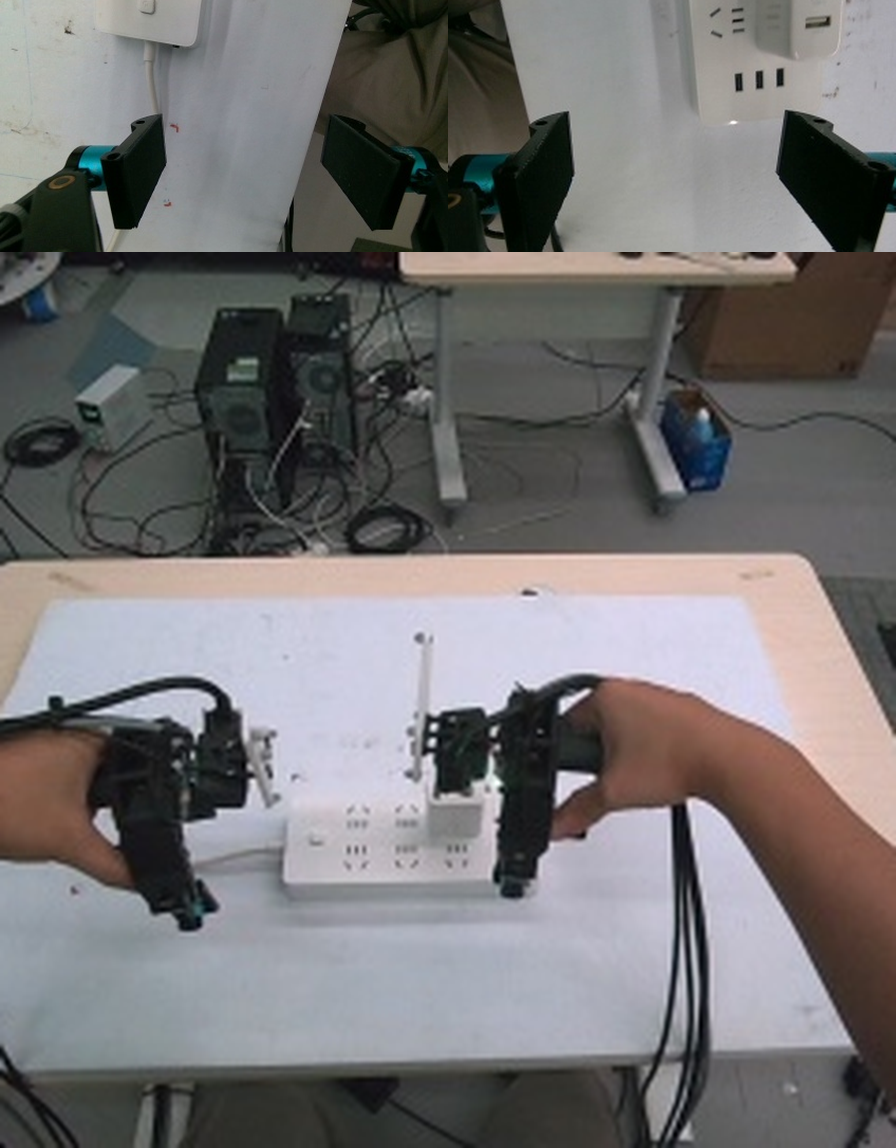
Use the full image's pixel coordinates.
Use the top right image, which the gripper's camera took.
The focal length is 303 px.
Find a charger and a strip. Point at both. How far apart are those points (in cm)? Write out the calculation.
Charger: pixel (800, 8), depth: about 14.5 cm
Strip: pixel (728, 78), depth: about 20.4 cm
Difference in the image plane: about 3.3 cm
Depth difference = 20.4 - 14.5 = 5.9 cm
Distance = sqrt(difference in the image plane^2 + depth difference^2) = sqrt(3.3^2 + 5.9^2) = 6.8 cm
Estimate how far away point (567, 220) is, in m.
0.271
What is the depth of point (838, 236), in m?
0.077
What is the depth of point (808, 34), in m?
0.148
